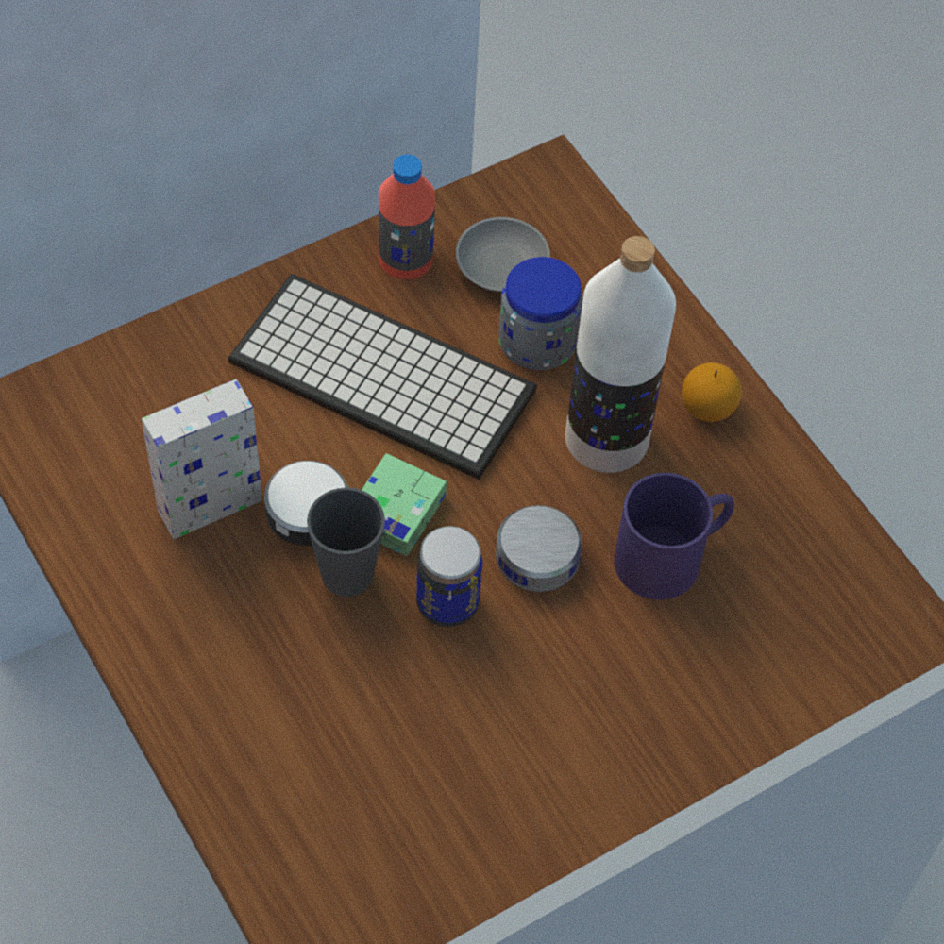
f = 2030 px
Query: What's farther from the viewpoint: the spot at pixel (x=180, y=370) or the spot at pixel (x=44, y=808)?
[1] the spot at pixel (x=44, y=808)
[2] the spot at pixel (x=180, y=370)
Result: [1] the spot at pixel (x=44, y=808)
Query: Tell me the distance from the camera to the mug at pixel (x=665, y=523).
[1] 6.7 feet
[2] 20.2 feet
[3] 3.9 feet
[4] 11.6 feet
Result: [1] 6.7 feet
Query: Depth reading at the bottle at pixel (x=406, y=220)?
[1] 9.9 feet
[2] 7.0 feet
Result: [2] 7.0 feet
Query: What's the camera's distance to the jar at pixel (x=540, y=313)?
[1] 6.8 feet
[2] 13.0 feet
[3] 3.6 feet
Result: [1] 6.8 feet
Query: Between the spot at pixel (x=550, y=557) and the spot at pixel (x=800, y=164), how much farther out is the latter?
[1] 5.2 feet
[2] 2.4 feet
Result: [1] 5.2 feet
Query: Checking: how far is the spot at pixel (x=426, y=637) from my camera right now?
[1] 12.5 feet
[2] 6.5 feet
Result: [2] 6.5 feet
